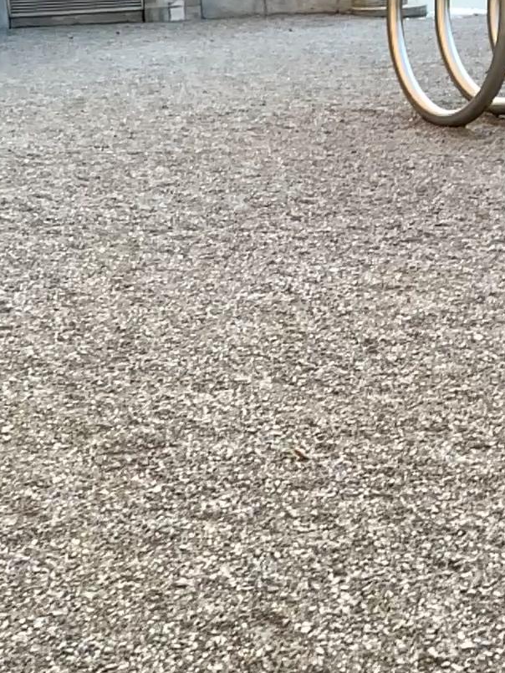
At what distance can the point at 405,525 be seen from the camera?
12.0 ft

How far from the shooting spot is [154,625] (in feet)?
10.4

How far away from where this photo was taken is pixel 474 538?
140 inches

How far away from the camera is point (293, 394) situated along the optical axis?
184 inches

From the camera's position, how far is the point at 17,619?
3.23m

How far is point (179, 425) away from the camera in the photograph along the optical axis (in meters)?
4.43

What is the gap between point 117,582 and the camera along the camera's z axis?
340 centimetres
